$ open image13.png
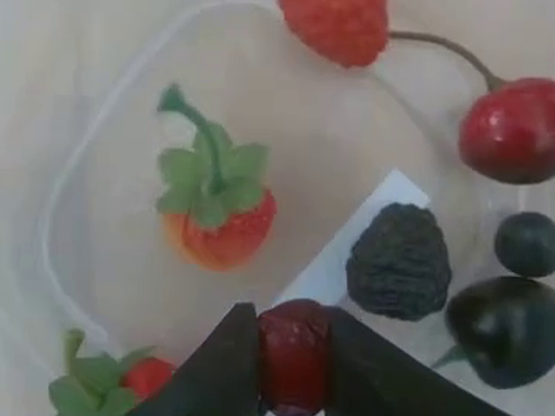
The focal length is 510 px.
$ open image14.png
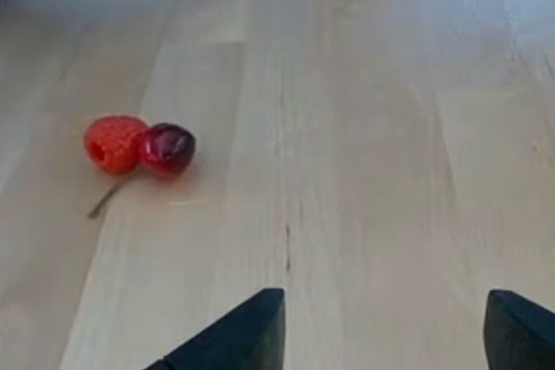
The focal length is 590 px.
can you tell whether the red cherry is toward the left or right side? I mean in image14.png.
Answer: left
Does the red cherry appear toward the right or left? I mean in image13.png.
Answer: right
